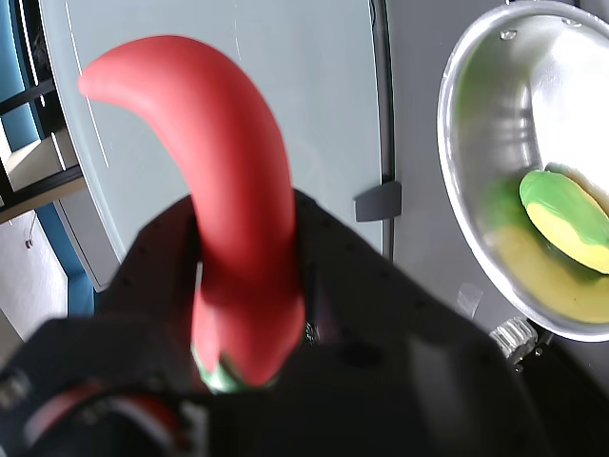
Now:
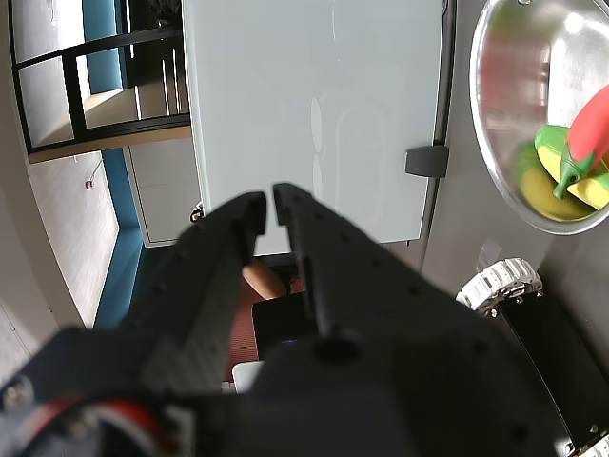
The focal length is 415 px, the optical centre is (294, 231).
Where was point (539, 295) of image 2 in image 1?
[537, 354]
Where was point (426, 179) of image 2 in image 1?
[380, 222]
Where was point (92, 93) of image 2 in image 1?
[13, 151]
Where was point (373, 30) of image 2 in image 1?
[294, 71]
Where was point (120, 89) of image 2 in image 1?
[38, 141]
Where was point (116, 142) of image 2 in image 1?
[46, 198]
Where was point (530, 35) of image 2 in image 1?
[507, 70]
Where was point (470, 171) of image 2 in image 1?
[432, 211]
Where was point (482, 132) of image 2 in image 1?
[459, 207]
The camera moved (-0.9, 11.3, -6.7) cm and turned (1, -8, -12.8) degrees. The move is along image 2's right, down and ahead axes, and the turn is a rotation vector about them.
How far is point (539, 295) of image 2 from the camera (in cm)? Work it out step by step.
Same point in image 1: (537, 354)
Lens distortion: too large to triangulate
Estimated depth ~ 36.1 cm
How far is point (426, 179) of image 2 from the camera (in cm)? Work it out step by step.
Same point in image 1: (380, 222)
Lens distortion: too large to triangulate
Estimated depth ~ 63.1 cm
